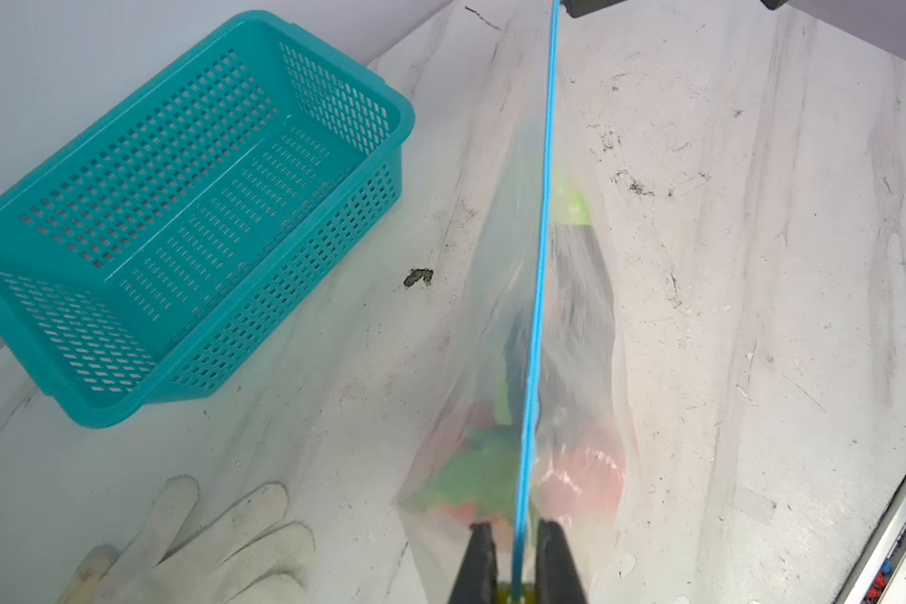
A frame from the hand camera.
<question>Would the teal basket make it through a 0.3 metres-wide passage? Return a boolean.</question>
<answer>true</answer>
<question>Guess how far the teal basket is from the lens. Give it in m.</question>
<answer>0.493 metres</answer>
